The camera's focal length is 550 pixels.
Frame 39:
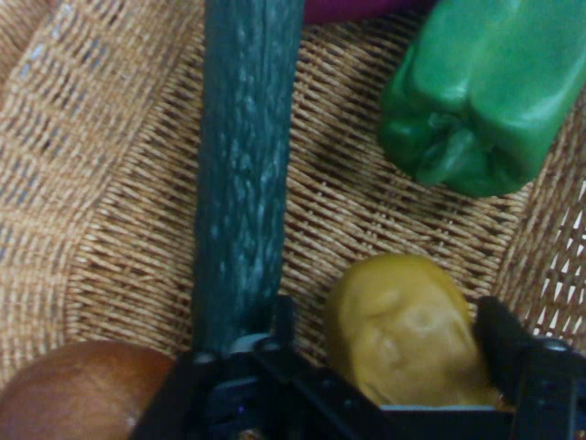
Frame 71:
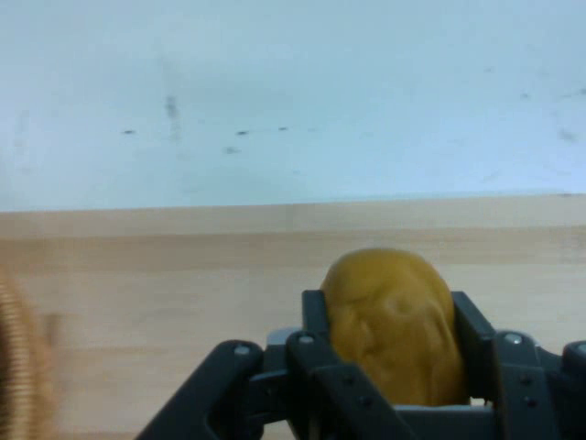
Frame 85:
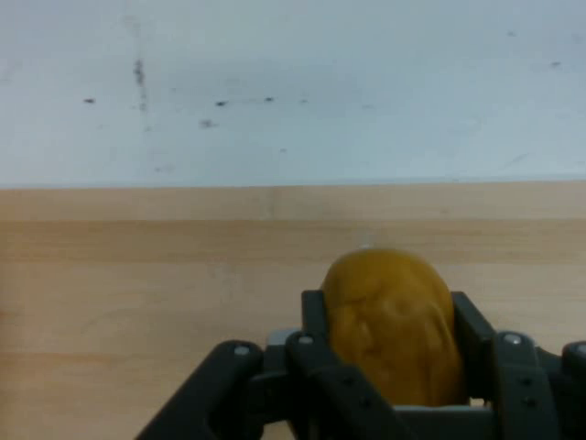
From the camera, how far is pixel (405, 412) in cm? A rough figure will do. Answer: 11 centimeters
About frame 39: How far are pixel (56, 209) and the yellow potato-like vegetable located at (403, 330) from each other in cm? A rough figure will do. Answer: 16 centimeters
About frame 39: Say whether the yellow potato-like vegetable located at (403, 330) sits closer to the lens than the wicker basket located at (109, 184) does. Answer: yep
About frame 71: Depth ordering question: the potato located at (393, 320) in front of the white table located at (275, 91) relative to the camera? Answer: yep
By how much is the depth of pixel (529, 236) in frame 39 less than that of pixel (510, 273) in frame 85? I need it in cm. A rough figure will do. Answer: 5 centimeters
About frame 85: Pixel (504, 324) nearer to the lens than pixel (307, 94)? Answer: yep
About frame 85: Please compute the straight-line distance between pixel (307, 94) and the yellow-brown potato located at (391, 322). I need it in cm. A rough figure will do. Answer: 22 centimeters
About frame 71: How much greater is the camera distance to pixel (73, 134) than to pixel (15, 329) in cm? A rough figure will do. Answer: 15 centimeters
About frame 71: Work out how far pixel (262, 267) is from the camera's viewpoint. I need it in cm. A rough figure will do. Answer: 36 centimeters
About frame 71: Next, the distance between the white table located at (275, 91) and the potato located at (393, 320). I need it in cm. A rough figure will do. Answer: 29 centimeters
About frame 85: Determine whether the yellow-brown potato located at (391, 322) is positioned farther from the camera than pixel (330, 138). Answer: nope
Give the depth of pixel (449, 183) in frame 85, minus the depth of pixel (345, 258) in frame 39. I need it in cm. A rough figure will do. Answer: 6 centimeters
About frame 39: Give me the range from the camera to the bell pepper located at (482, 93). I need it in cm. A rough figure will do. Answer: 19 centimeters
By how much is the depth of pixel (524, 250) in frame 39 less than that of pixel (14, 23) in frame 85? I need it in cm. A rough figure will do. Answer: 14 centimeters
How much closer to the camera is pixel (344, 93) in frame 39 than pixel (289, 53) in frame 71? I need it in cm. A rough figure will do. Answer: 16 centimeters
